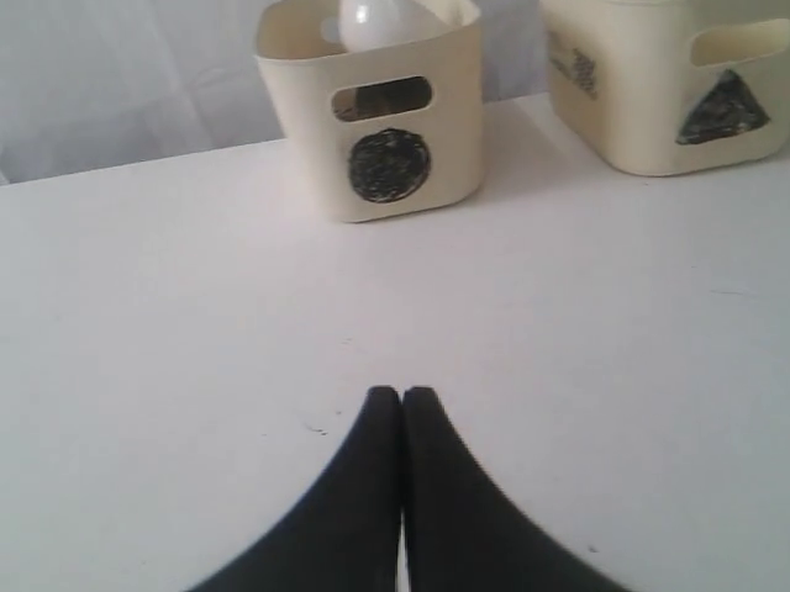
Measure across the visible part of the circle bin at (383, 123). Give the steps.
True size ≈ 16.1 cm
Edge pixels: (275, 110), (482, 110)
Apparent size = 482 − 275 = 207 px
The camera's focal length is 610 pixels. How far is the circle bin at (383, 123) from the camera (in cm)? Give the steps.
Depth = focal length × true size ÷ apparent size = 610 × 16.1 ÷ 207 = 47.4 cm
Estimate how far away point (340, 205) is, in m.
0.500
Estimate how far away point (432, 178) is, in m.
0.491
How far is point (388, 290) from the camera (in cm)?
43.4
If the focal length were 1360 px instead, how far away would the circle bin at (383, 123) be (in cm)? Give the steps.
Depth = focal length × true size ÷ apparent size = 1360 × 16.1 ÷ 207 = 105.8 cm
